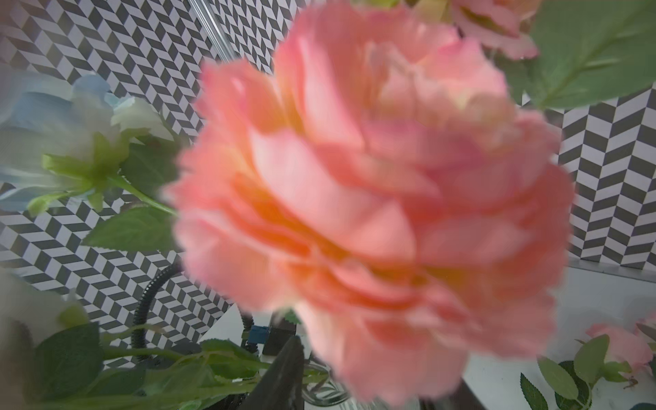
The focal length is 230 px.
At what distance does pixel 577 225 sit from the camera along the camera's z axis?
382 millimetres

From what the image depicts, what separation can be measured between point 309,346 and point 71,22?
2.497 feet

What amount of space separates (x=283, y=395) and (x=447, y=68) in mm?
97

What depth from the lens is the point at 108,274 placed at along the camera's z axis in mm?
560

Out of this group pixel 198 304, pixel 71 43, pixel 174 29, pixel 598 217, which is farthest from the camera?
pixel 198 304

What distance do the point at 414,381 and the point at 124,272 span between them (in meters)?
0.77

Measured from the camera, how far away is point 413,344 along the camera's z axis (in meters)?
0.08

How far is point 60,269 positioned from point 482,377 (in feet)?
2.76

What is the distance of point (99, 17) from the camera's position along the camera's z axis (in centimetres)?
50.3

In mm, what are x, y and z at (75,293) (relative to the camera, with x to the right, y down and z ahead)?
(-588, 181, 523)

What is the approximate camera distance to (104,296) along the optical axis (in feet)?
1.83

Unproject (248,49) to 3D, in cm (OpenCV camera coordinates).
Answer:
(-21.2, -37.4, 58.0)

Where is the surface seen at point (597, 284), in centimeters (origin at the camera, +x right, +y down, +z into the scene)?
(43.6, 11.7, 37.6)

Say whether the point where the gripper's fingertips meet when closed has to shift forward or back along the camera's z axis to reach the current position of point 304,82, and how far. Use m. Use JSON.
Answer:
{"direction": "back", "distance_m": 0.040}

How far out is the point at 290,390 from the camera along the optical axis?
7.3 centimetres

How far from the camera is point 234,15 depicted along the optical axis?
542 mm

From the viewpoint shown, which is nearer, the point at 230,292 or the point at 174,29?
the point at 230,292

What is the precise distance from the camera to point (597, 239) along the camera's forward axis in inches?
14.68

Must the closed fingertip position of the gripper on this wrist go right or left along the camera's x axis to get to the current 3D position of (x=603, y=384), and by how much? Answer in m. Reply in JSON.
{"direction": "right", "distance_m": 0.337}

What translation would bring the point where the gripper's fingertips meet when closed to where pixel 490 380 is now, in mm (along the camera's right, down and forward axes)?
(221, 179, 234)

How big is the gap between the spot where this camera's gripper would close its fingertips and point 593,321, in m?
0.47

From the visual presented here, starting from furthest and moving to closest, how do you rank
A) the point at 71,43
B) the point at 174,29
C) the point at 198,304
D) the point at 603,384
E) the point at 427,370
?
1. the point at 198,304
2. the point at 174,29
3. the point at 71,43
4. the point at 603,384
5. the point at 427,370

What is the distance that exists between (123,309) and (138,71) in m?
0.56

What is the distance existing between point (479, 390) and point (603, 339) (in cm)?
18.3

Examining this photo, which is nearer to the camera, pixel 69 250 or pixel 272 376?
pixel 272 376

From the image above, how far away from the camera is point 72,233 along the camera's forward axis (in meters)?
0.51

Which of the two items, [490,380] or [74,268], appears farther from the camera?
[74,268]
